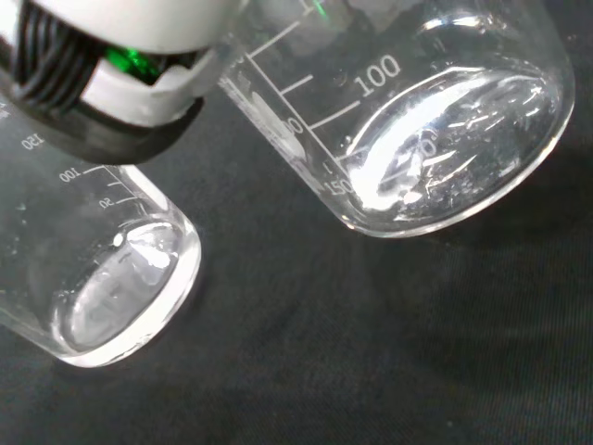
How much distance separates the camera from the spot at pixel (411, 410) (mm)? The spot at pixel (411, 410) sits about 125 millimetres away.
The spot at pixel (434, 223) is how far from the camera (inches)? It's roughly 5.8 inches from the lens.
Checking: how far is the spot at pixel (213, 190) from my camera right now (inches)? Close to 8.9 inches.
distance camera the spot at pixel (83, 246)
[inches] Maybe 7.3 inches.
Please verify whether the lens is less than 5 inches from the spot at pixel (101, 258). no
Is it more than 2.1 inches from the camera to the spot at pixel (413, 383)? yes
